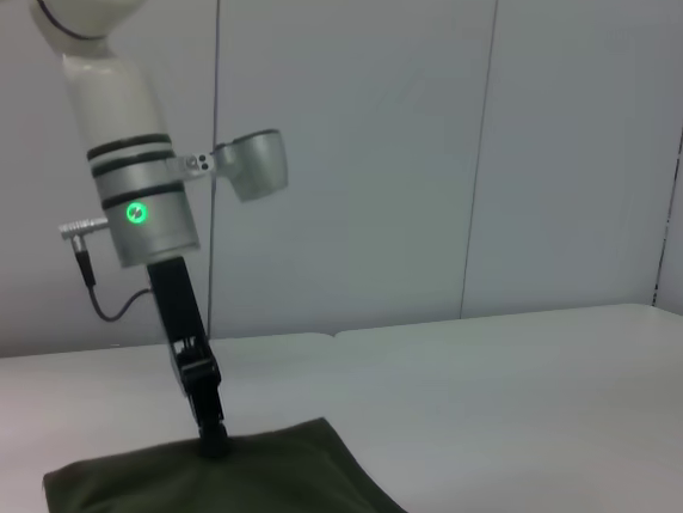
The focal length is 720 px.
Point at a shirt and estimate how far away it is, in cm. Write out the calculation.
Location: (229, 489)
Opposite edges: (44, 477), (369, 477)
Size in pixels = 369 − 44 = 325 px
True size ≈ 24.5 cm
Distance = focal length × true size ÷ size in pixels = 720 × 24.5 ÷ 325 = 54.3 cm
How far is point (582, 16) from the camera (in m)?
1.054
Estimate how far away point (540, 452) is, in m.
0.654
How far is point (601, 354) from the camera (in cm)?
95.1
